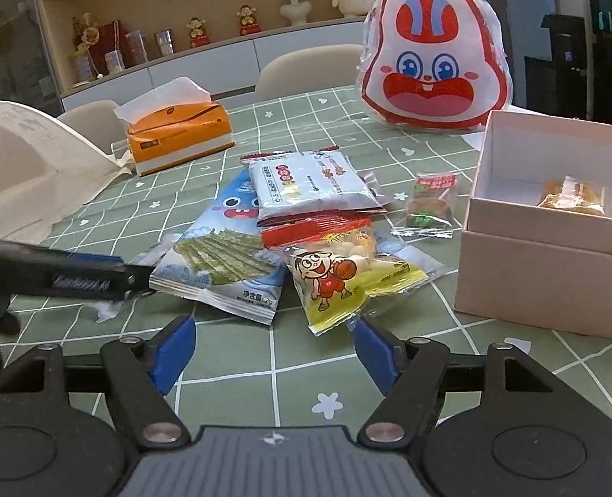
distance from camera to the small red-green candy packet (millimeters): 290
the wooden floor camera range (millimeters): no wooden floor in view
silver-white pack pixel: [310, 189]
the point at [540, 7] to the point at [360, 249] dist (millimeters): 2835
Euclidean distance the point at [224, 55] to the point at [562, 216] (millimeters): 1361
